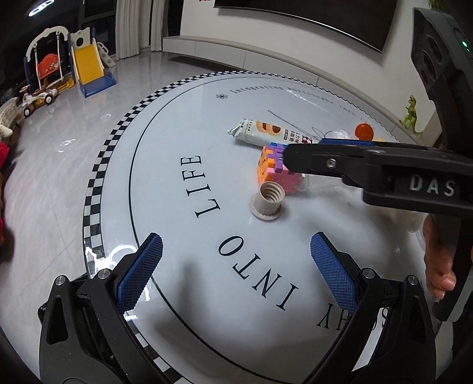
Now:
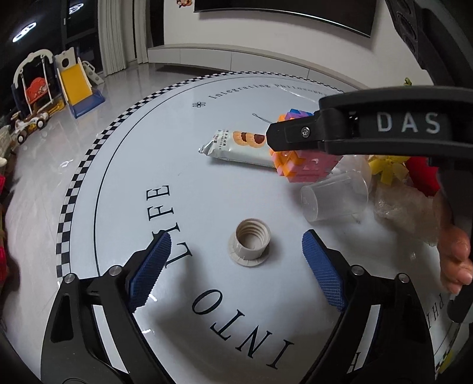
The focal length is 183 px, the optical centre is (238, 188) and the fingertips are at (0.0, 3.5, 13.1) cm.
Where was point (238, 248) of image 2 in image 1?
[258, 205]
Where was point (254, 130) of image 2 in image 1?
[272, 123]
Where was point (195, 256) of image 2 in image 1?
[222, 209]
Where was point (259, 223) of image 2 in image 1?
[275, 185]
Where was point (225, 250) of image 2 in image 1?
[247, 206]
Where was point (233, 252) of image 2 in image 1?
[254, 208]
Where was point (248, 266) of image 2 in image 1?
[264, 220]
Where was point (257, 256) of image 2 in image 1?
[272, 212]
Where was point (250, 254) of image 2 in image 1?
[269, 207]
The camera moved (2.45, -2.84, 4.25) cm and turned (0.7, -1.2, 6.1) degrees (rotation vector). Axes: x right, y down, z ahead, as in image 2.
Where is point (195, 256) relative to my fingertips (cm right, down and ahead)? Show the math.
In image 1: (222, 209)
Lens distortion: too large to triangulate
Depth ≈ 13.2 cm
Right of the camera ≈ -3.3 cm
Down from the camera ≈ 5.2 cm
From the fingertips = (right, down, depth) - fingertips = (-3.3, 5.2, 13.2) - (0.0, 3.5, 13.1) = (-3.3, 1.7, 0.1) cm
Is that point where the fingertips would close? maybe
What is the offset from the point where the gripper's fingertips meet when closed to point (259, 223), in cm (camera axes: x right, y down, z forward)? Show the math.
In image 1: (275, 185)
Lens distortion: small
With the camera's turn undone = (275, 185) rotated by (-0.7, 1.2, -6.1) degrees = (279, 183)
Disparity in y = 183 - 223 = -40 px
Pixels from centre = 183 - 188 = -5 px
Depth = (focal length × move down - pixels from centre × move ahead) / disparity = (183 × (-2.84) - (-5) × 4.25) / (-40) = (-519.72 - (-21.25)) / (-40) = -498.47 / (-40) = 12.5 cm
Right of the camera = (x - centre x) × depth / focal length = (259 - 238) × 12.5 / 183 = 1.4 cm
Down from the camera = (y - centre y) × depth / focal length = (223 - 188) × 12.5 / 183 = 2.4 cm
From the fingertips = (right, down, depth) - fingertips = (1.4, 2.4, 12.5) - (0.0, 3.5, 13.1) = (1.4, -1.1, -0.6) cm
Is that point where the fingertips would close? maybe
